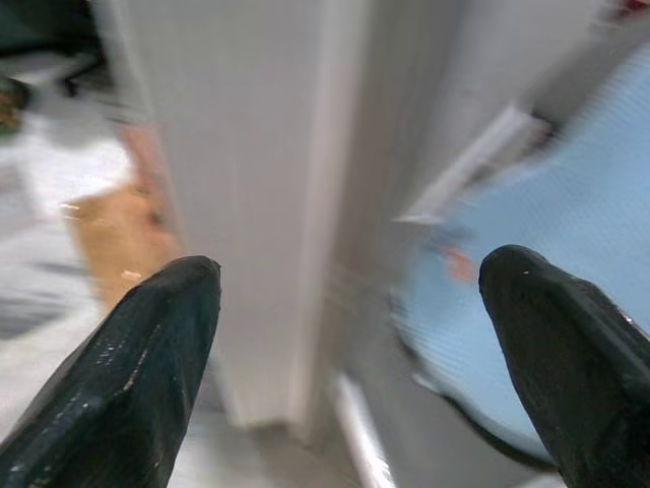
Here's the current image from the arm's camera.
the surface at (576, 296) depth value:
7 cm
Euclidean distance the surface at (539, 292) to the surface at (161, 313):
7 cm
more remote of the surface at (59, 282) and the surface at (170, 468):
The surface at (59, 282)
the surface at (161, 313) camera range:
7 cm
